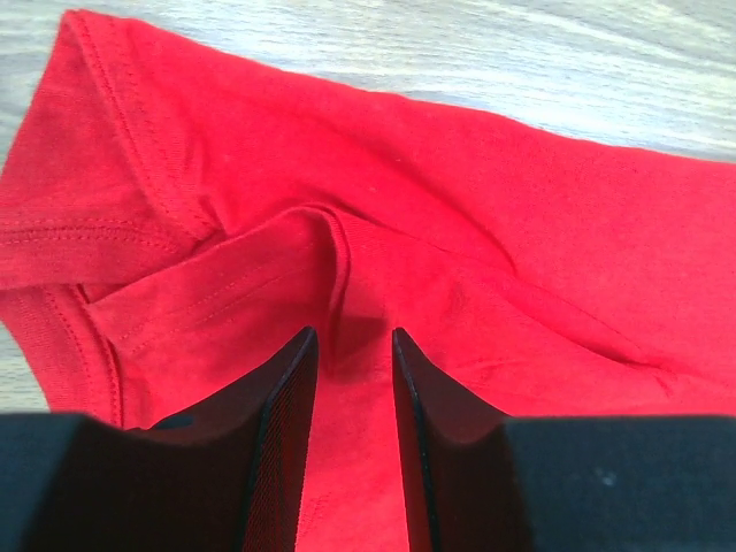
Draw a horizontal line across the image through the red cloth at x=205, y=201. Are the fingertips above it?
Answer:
No.
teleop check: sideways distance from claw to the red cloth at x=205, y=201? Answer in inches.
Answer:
Left: 1.8 in.
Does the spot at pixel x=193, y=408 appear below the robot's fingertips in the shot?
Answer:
Yes.
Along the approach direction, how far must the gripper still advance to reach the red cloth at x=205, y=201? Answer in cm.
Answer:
Approx. 2.9 cm.
